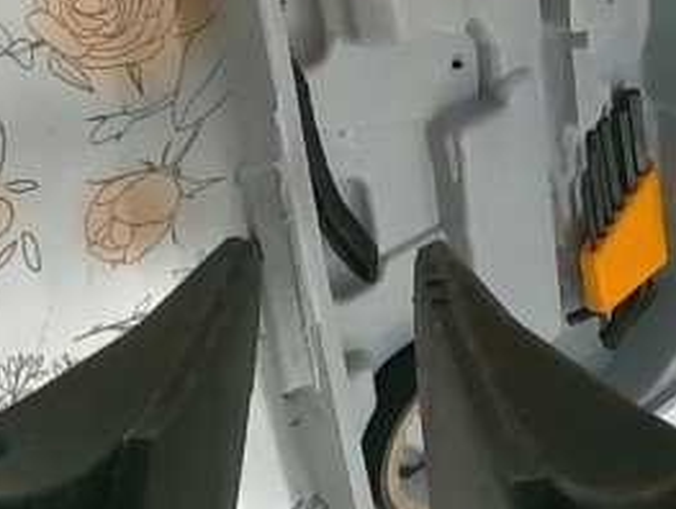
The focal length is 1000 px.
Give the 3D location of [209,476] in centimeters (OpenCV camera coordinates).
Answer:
(-1.3, 2.2, 10.2)

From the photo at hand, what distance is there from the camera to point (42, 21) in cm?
15.7

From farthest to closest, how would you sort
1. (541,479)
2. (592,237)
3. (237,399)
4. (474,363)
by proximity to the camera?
(592,237), (237,399), (474,363), (541,479)

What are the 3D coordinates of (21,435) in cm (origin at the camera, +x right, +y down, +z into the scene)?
(-2.4, 1.4, 7.9)

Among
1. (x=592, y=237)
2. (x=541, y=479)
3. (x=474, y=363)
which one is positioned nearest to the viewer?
(x=541, y=479)

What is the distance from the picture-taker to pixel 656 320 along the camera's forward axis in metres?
0.264

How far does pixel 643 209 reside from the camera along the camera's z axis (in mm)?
241

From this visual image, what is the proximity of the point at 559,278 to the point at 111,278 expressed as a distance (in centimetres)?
10.8

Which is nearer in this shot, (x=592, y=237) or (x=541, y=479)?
(x=541, y=479)

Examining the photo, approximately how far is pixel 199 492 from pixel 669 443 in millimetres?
42

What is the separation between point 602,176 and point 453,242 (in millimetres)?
44

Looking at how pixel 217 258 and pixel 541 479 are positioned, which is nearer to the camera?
pixel 541 479

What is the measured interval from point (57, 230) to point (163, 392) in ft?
0.290

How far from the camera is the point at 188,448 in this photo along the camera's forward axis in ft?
0.292

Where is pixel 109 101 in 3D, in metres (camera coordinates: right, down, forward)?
(-0.039, -0.026, 0.169)

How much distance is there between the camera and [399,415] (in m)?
0.211

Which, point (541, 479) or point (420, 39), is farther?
point (420, 39)

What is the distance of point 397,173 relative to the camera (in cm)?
19.8

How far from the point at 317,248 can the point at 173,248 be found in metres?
0.027

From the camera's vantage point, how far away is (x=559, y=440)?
0.255 ft

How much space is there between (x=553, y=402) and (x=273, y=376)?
127 mm

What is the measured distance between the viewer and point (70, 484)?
6.2 cm

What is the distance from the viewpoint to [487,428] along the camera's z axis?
0.269 ft
